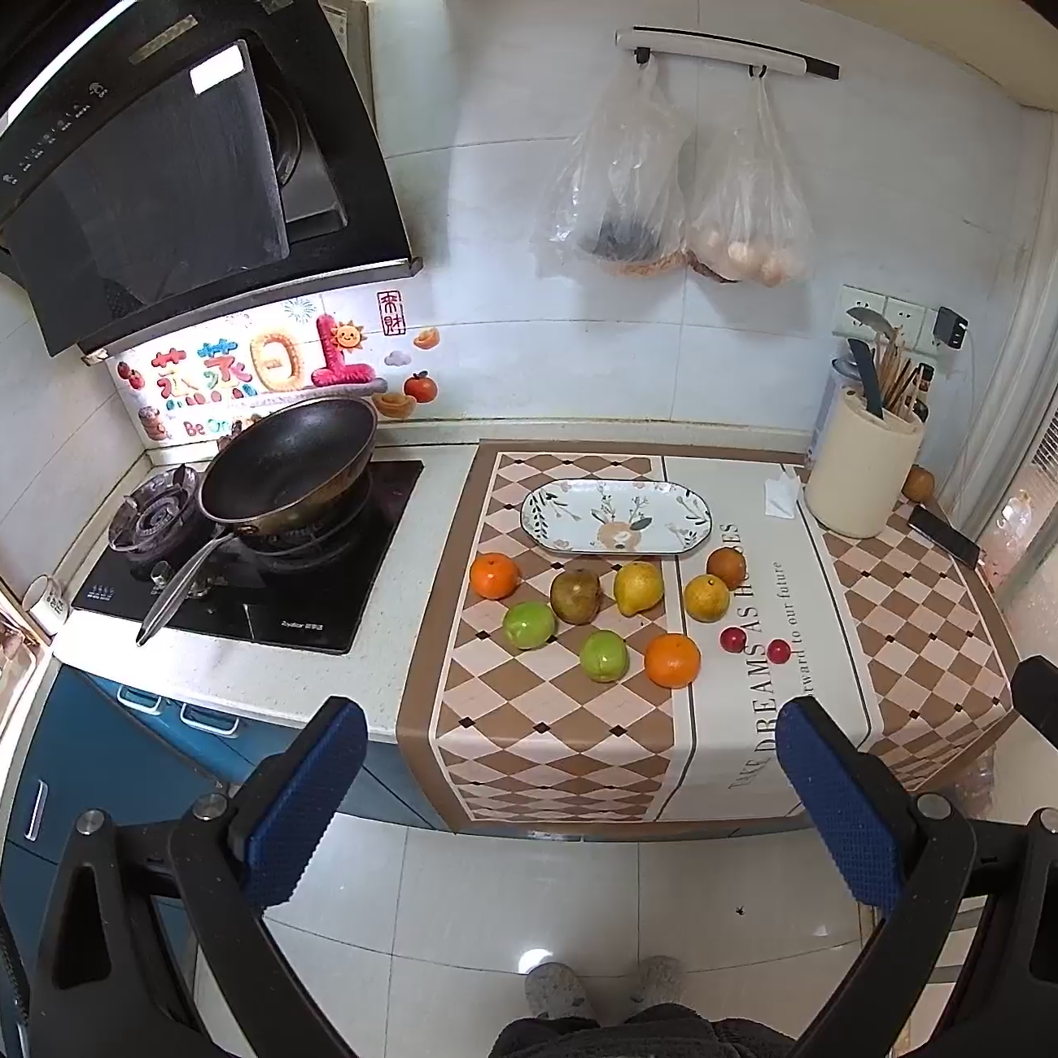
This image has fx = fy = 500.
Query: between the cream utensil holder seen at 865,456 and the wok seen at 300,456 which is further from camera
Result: the wok
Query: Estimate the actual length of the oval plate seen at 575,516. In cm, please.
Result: approximately 28.0 centimeters
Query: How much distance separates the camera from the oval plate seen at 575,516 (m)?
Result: approximately 0.744 meters
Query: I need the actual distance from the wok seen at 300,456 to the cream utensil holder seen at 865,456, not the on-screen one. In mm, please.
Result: approximately 896 millimeters
